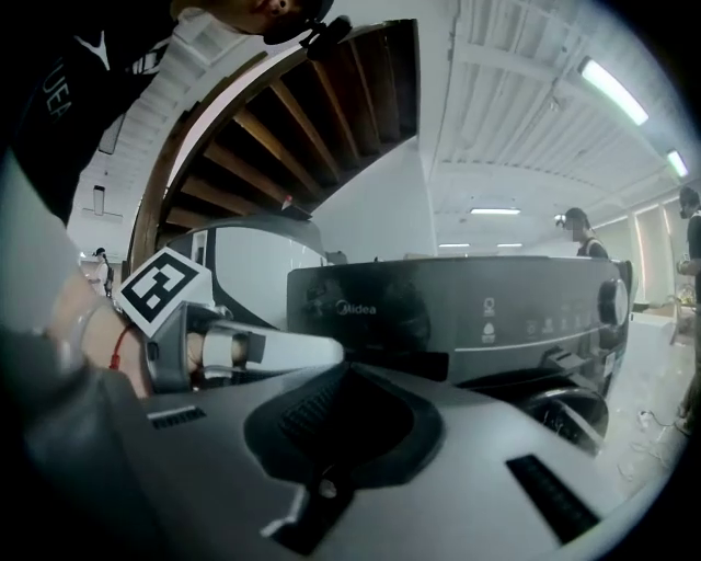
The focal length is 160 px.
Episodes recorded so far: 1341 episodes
What distance is point (473, 196) from the camera at? No need to be exact. Tell me briefly.
2.6 m from the camera.
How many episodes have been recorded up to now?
So far, 1341 episodes have been recorded.
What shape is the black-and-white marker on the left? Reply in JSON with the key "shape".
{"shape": "square"}
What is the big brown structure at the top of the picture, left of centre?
It is a wooden staircase seen from below.
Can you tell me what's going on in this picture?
A fisheye view shows a gripper device held close to a dark Midea appliance in a bright white room, with a staircase overhead and a few people in the background.
